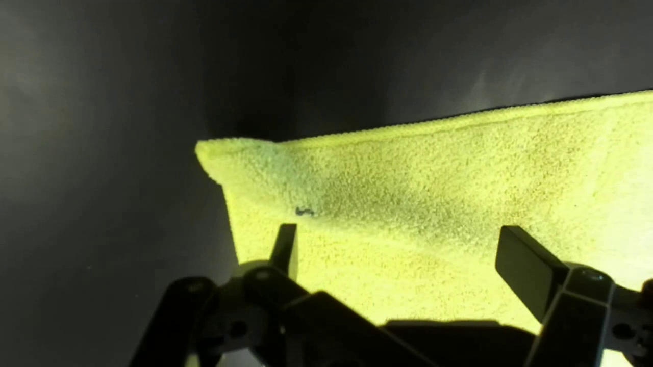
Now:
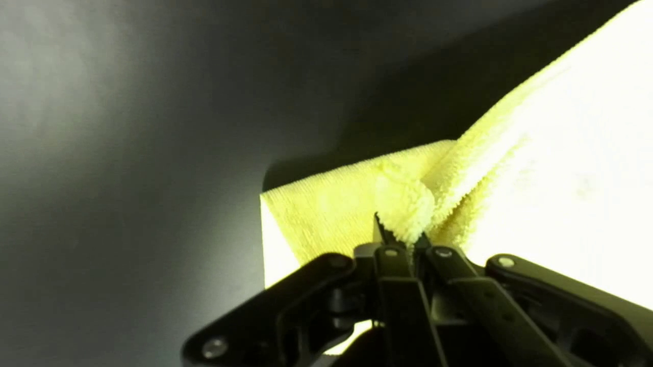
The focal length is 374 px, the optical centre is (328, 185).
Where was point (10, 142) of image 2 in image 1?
out of view
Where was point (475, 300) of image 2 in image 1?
on the gripper
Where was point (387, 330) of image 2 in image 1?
on the gripper
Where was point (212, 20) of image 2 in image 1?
[183, 258]
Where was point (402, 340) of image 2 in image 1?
on the gripper
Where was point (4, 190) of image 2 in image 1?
out of view
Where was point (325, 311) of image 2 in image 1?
on the gripper
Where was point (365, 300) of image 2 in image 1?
on the gripper
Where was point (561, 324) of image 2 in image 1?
on the gripper
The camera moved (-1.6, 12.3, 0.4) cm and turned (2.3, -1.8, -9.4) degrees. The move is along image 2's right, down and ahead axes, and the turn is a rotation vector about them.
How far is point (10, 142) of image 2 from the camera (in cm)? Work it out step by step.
In image 1: out of view, so can't triangulate
Depth by eye ~ 22.2 cm
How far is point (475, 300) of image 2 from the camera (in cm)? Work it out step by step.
In image 1: it moves with the camera, so can't triangulate
Depth by eye ~ 9.6 cm
